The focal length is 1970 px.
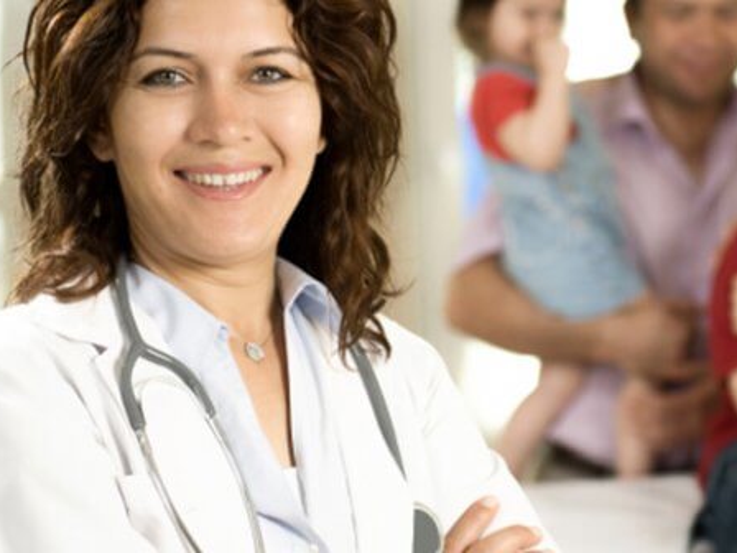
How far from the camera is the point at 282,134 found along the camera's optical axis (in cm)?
157

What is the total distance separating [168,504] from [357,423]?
0.66 feet

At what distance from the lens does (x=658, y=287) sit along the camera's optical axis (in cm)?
355

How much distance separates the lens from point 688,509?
3.35m

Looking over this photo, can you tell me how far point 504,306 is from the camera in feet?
11.7

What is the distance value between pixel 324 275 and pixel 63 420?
1.07 feet

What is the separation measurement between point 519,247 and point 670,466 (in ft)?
1.64

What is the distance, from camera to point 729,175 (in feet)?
11.6

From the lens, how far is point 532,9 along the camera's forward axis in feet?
11.4

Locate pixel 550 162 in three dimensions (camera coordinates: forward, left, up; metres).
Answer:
(3.48, -0.32, 0.20)

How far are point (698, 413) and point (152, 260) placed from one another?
2.09 m

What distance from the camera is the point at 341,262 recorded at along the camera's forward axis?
1709 millimetres

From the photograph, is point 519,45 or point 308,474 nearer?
point 308,474

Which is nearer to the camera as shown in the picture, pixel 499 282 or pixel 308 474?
pixel 308 474

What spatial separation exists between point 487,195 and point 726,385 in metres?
0.55

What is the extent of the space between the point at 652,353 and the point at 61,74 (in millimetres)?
2179

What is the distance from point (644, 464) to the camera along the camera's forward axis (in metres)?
3.58

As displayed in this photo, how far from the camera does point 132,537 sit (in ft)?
4.87

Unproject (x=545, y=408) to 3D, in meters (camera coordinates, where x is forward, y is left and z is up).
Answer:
(3.61, -0.32, -0.24)

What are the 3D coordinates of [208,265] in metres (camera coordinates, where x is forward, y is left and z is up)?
(1.63, 0.13, 0.01)

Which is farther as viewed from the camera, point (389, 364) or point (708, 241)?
point (708, 241)
